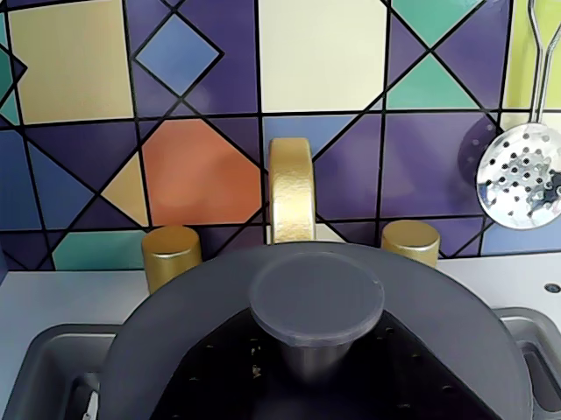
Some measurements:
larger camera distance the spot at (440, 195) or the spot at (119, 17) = the spot at (440, 195)
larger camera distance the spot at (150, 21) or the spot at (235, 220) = the spot at (235, 220)
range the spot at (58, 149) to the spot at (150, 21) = 7.5 centimeters
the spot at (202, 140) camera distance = 26.0 centimeters
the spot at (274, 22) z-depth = 23.7 centimeters
